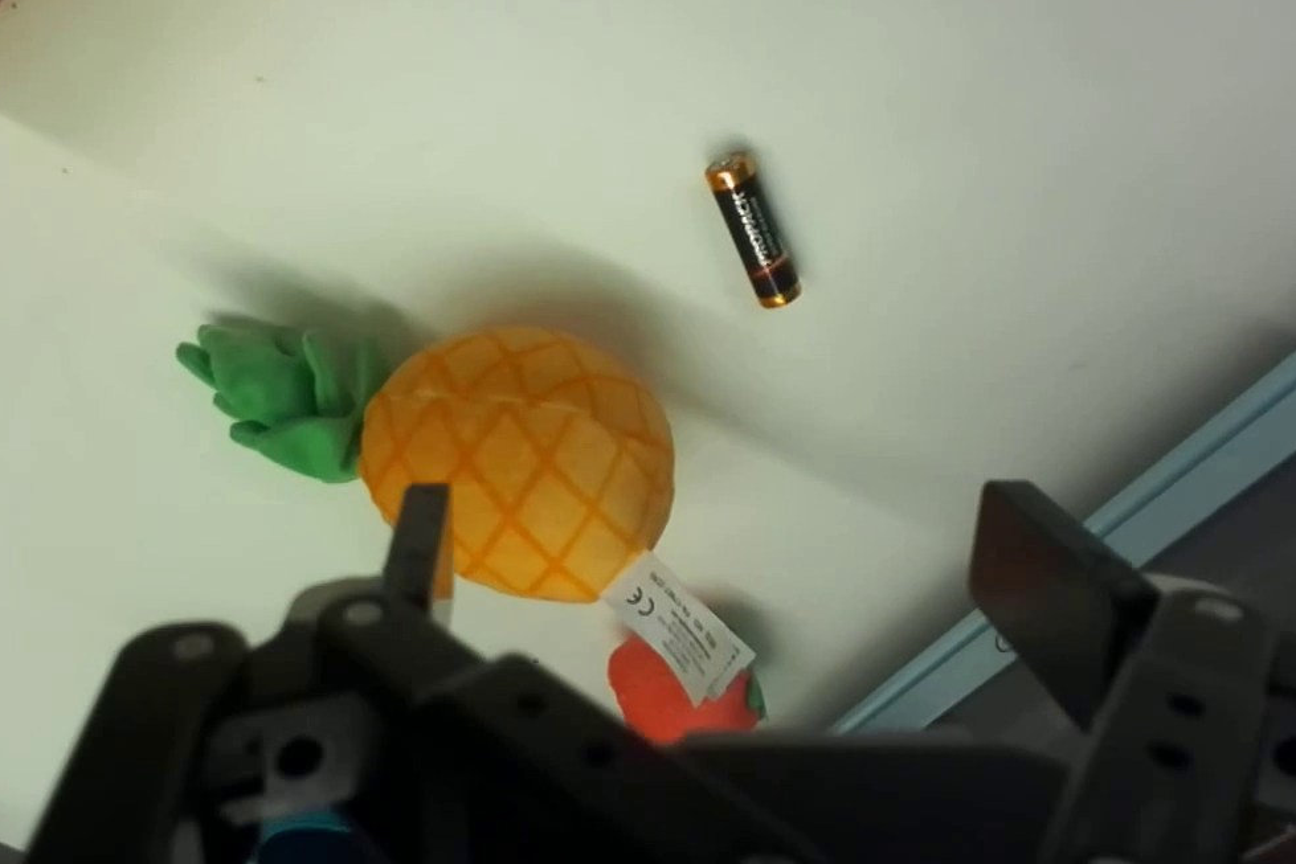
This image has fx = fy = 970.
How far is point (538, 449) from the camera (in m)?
0.27
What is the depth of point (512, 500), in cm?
26.9
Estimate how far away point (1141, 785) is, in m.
0.08
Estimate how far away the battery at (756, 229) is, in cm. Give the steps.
Actual span ≈ 5.1 cm
Opposite edges: (723, 153), (788, 304)
Span in the image = √((788 - 723)² + (304 - 153)²) = 164 px
Depth = focal length × actual span / span in the image = 970 × 5.1 / 164 = 30.2 cm
